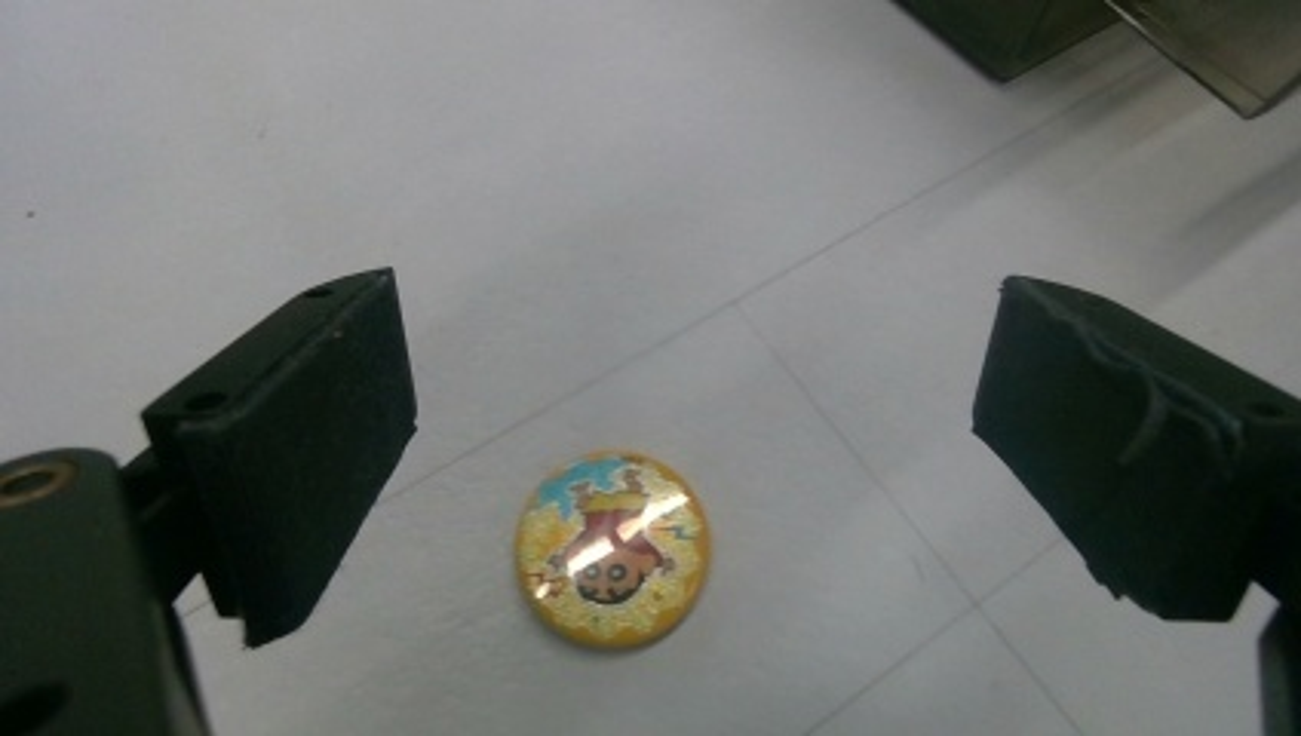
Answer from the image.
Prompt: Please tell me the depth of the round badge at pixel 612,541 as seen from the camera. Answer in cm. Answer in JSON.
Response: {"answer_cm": 14.8}

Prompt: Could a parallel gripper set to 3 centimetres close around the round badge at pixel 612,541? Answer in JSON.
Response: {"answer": false}

